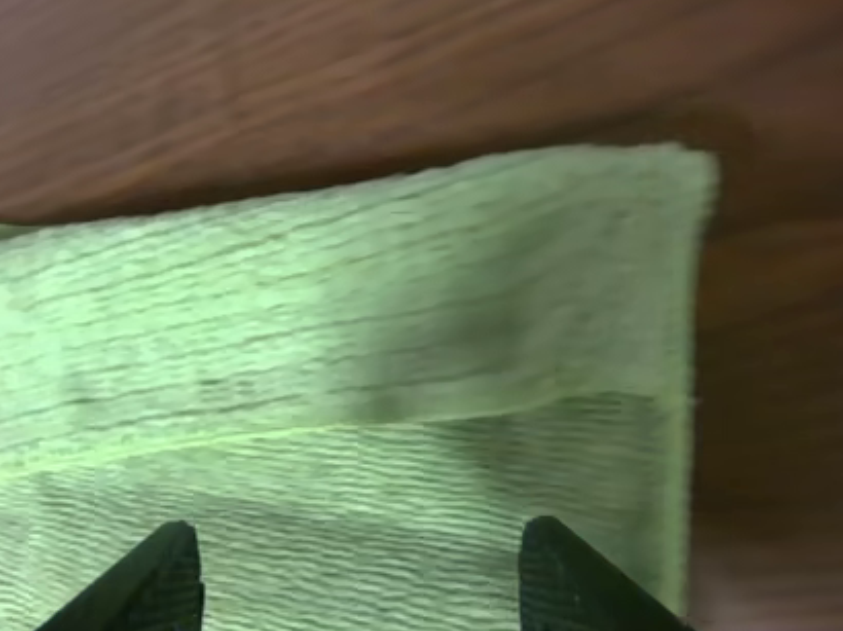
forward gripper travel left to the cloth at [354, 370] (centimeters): 5.7
